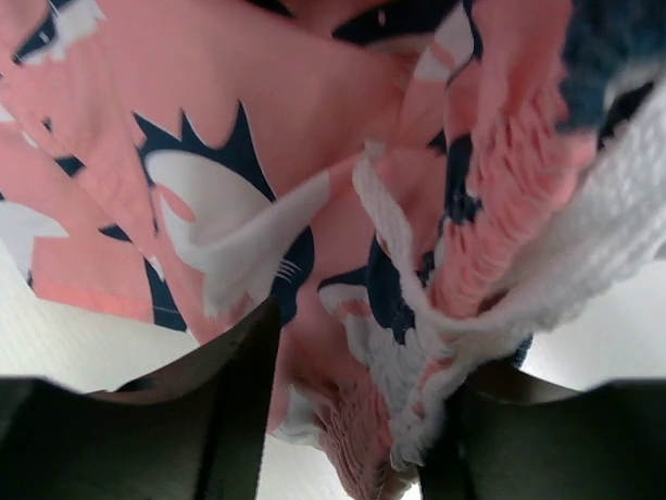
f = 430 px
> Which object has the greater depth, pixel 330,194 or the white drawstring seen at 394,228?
pixel 330,194
